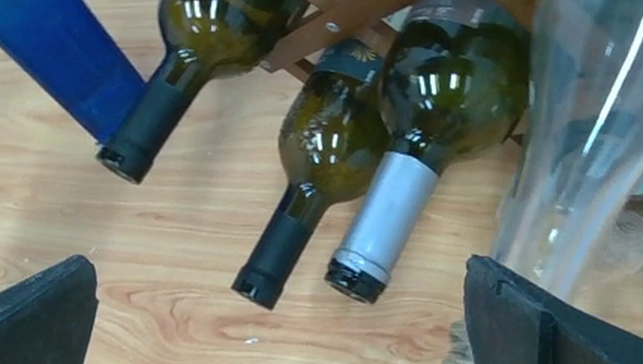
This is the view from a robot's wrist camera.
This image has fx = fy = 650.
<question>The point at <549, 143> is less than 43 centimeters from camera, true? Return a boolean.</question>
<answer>True</answer>
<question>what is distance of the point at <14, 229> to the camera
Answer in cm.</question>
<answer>55.9</answer>
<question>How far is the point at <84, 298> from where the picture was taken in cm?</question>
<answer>13.9</answer>
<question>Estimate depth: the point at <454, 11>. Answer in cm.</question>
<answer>30.3</answer>
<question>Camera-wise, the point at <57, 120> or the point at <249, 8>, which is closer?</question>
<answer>point at <249, 8></answer>
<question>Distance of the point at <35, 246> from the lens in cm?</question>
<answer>54.6</answer>
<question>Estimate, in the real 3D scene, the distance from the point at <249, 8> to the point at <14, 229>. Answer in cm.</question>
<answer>33.0</answer>
